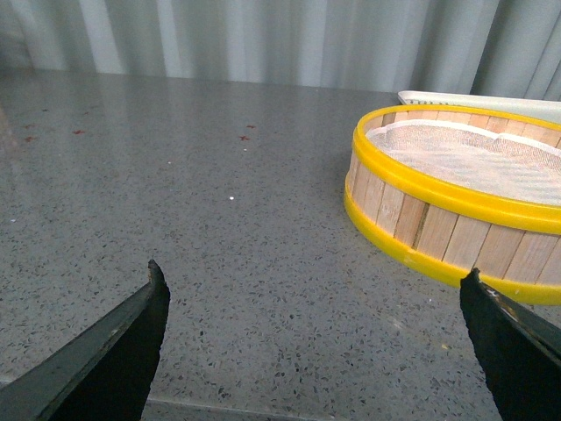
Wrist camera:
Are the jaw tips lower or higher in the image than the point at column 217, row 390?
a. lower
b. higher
b.

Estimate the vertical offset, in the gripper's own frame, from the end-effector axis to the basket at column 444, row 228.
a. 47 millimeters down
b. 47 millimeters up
a.

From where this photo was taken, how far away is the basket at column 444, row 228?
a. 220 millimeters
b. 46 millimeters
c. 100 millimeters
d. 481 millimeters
a.

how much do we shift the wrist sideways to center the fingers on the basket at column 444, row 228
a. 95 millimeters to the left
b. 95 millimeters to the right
b.

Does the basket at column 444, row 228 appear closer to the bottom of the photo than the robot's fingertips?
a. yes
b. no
b.

